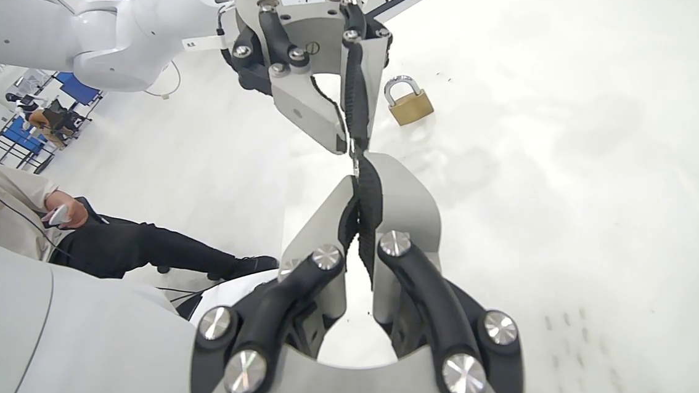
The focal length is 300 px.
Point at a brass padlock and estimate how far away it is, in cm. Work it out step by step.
Position in the image: (411, 108)
Edge pixels: (389, 107), (423, 90)
Apparent size = √((423 - 389)² + (107 - 90)²) = 38 px
Physical size ≈ 4.2 cm
Distance = focal length · physical size / apparent size = 300 · 4.2 / 38 = 33.2 cm
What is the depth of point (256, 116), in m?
2.137
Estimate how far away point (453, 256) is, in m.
0.242
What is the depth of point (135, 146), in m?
3.123
